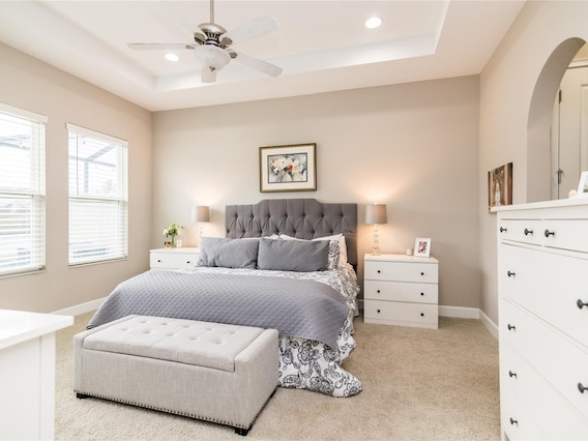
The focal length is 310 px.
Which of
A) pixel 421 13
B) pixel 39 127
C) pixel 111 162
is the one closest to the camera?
pixel 421 13

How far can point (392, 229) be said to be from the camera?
378 centimetres

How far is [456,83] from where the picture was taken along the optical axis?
3547mm

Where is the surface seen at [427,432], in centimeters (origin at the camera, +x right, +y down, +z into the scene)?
(72, 114, 165)

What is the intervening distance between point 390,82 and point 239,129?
2.08 m

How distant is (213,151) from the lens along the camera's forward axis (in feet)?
14.7

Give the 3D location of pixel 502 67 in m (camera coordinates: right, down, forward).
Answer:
(1.92, -1.40, 2.80)

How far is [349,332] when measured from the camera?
2.33 m

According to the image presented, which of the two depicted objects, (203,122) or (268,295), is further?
(203,122)

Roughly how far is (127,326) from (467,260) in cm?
347

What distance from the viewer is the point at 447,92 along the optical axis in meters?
3.58

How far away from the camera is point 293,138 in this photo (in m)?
4.13

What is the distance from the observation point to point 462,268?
11.7 feet

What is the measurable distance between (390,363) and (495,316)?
4.34 feet

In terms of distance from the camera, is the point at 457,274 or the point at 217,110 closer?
the point at 457,274

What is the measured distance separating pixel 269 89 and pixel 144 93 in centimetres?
166

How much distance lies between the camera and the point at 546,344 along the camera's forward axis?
1127 millimetres

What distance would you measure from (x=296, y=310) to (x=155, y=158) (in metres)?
3.83

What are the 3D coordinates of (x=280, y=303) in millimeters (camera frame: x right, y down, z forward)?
(-94, 563, 2067)

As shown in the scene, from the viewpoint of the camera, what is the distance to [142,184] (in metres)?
4.60

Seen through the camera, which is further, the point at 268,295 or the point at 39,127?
the point at 39,127

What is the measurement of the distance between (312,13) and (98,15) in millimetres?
1902

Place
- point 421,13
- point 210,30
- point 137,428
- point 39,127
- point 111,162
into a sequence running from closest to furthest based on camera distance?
point 137,428, point 210,30, point 421,13, point 39,127, point 111,162
